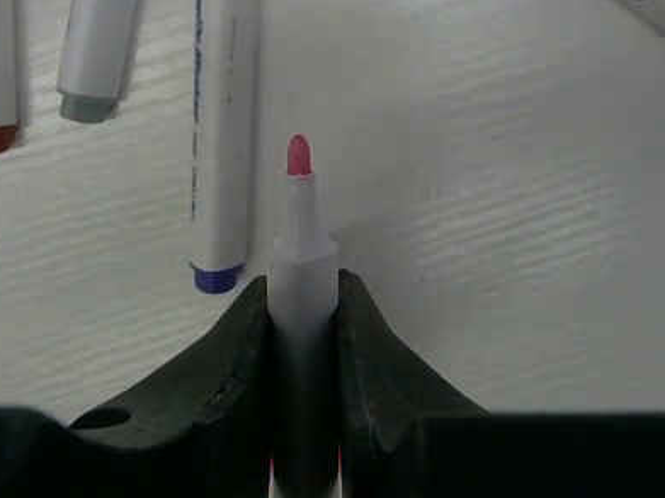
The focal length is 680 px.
<question>What's the depth to pixel <539, 189>?</question>
<answer>About 15.6 cm</answer>
<question>Guess how far pixel <339, 0> is from the lens.</question>
<answer>About 14.3 cm</answer>
<question>In terms of depth, which comes first from the camera: pixel <104, 186> or pixel <259, 473>?</question>
<answer>Pixel <259, 473></answer>
<question>For this image, determine the depth of pixel <301, 415>.</question>
<answer>About 12.1 cm</answer>
<question>How far does the camera sit from pixel <9, 398>?</question>
<answer>About 17.3 cm</answer>
<question>From pixel <539, 189>, how far is pixel <9, 398>?</question>
<answer>About 14.2 cm</answer>
<question>I'd like the distance from the camera to pixel <106, 386>.</question>
<answer>About 17.2 cm</answer>
